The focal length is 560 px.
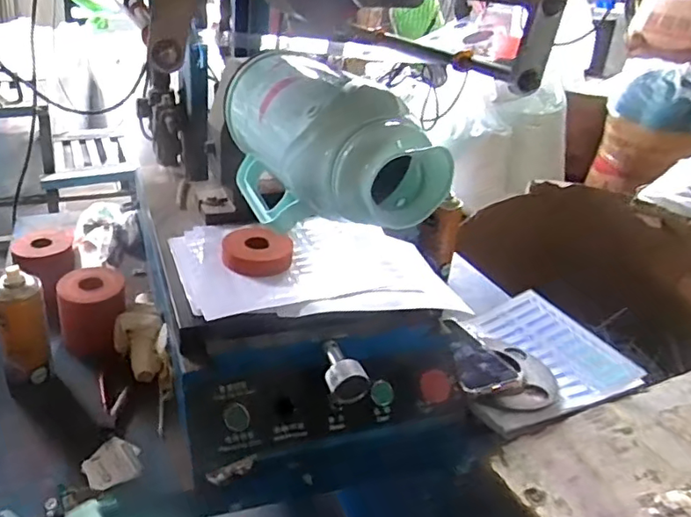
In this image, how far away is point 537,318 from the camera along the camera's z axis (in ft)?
3.169

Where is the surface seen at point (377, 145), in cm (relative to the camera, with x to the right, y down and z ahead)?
(2.4, -10.1, 49.9)

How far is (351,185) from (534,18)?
221 mm

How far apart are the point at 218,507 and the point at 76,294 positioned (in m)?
0.351

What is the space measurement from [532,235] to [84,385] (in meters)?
1.207

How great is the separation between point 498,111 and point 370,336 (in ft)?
7.566

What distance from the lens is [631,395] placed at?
34.97 inches

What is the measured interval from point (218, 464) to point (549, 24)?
56.4cm

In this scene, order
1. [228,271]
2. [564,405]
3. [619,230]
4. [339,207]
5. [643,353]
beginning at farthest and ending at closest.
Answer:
[643,353] → [619,230] → [564,405] → [228,271] → [339,207]

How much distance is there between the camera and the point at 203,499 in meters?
0.655

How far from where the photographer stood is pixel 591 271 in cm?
158.0

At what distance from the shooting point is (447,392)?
76.4 centimetres

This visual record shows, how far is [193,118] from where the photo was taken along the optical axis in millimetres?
1004

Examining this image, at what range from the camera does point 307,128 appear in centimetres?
52.7

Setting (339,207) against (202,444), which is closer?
(339,207)

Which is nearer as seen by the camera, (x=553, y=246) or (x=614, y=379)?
(x=614, y=379)

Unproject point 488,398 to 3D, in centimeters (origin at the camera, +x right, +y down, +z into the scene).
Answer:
(17.1, 17.5, 79.3)

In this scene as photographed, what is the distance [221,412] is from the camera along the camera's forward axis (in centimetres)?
64.2

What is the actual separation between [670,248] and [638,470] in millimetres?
815

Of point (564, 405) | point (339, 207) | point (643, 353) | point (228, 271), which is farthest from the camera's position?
point (643, 353)

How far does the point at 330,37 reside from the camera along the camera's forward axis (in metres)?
0.864

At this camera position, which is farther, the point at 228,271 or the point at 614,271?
the point at 614,271

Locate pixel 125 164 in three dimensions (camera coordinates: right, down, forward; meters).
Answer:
(-0.841, -0.356, 1.974)
